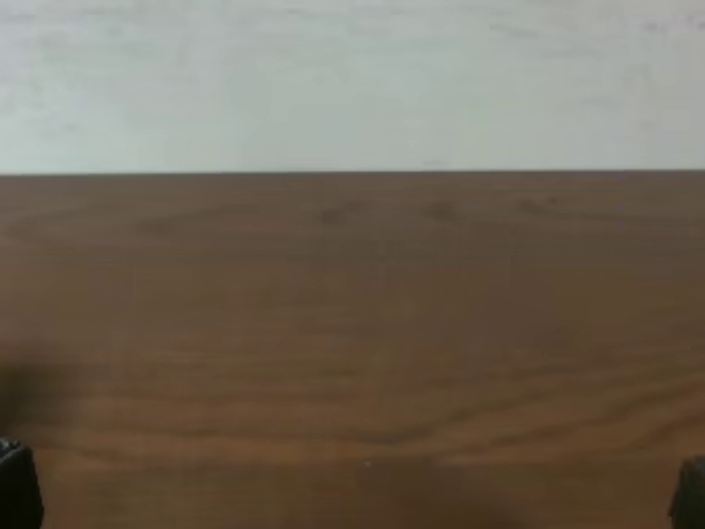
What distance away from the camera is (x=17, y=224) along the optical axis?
0.53 metres

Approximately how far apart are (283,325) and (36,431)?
14.7 cm

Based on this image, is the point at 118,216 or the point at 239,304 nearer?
the point at 239,304

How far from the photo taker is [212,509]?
300 millimetres

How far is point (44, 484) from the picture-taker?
1.020 ft

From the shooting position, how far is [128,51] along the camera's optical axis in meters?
0.55

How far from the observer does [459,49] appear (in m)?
0.55

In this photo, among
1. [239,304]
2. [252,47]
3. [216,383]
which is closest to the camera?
[216,383]

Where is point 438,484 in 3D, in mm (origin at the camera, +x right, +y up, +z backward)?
(39, -101, -314)

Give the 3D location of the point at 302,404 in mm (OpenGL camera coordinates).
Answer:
(-26, -74, -358)

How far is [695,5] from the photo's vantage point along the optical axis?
541mm

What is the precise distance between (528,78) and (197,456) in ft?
1.35

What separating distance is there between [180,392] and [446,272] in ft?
0.65

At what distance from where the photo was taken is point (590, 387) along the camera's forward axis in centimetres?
36.9

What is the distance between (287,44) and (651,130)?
12.82 inches

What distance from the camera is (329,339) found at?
1.326ft

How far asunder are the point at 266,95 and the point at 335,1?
3.78 inches

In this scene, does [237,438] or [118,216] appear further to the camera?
[118,216]

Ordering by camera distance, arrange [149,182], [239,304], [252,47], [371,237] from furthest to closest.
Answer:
[149,182] → [252,47] → [371,237] → [239,304]

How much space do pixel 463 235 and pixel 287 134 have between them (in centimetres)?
18.3

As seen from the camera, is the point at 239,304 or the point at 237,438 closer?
the point at 237,438

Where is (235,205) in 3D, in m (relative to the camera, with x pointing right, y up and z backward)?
(-0.095, 0.048, -0.553)

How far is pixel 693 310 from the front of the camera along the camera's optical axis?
432 mm
